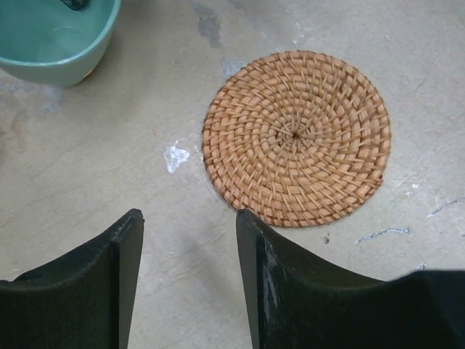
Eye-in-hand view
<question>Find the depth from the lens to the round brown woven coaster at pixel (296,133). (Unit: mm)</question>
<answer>187</answer>
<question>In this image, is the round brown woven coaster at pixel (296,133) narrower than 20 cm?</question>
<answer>Yes.</answer>
